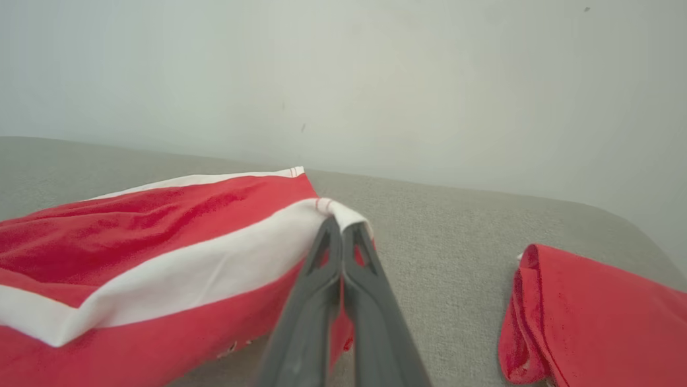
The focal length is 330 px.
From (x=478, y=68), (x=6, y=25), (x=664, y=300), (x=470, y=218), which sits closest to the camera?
(x=664, y=300)

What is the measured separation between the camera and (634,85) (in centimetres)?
42.7

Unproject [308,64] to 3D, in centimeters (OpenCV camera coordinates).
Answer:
(-5.4, -20.2, 52.3)

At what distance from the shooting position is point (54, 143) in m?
0.476

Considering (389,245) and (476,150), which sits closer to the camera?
(389,245)

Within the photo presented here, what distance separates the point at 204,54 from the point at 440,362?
57.1 cm

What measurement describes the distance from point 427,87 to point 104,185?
44.3 centimetres

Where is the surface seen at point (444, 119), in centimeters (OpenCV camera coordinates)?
(15.9, -11.6, 51.2)

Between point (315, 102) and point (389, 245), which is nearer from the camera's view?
point (389, 245)

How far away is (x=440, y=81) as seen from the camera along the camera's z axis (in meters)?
0.487

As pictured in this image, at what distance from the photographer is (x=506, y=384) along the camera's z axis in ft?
0.654

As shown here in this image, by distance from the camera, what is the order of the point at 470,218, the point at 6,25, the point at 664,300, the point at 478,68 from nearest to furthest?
the point at 664,300 → the point at 470,218 → the point at 478,68 → the point at 6,25

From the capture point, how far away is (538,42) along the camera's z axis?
433 millimetres

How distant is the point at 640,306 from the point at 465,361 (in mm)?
125

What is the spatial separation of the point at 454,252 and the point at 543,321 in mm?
106

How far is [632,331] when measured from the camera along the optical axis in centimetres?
19.3

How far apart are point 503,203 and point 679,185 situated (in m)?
0.331

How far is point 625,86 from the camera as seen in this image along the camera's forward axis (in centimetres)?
43.0

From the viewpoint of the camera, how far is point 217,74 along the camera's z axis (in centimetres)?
56.8

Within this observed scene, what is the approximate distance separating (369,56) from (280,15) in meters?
0.145

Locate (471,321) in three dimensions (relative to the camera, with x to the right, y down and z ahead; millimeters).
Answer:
(98, 98, 238)

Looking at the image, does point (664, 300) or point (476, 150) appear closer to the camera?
point (664, 300)

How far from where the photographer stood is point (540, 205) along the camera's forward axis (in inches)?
15.92
